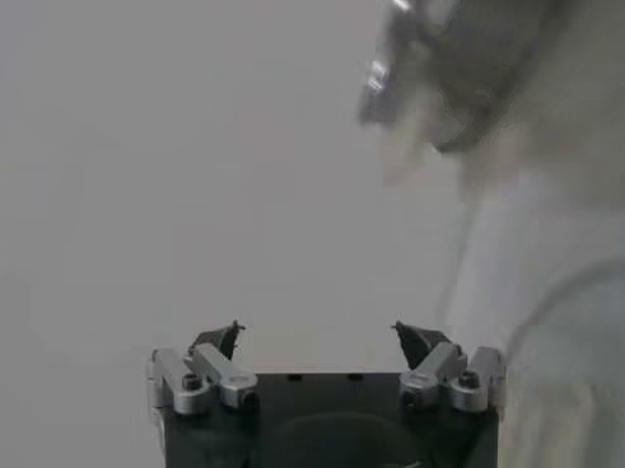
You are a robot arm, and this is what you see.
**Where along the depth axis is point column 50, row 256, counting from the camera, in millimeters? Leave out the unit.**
569

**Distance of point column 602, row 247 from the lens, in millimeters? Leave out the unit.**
354

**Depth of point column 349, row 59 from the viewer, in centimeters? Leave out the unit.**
59.8

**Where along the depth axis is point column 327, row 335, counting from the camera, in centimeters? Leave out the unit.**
61.0

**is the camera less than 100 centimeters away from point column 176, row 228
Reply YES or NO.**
YES

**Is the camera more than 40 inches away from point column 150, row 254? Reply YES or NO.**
NO

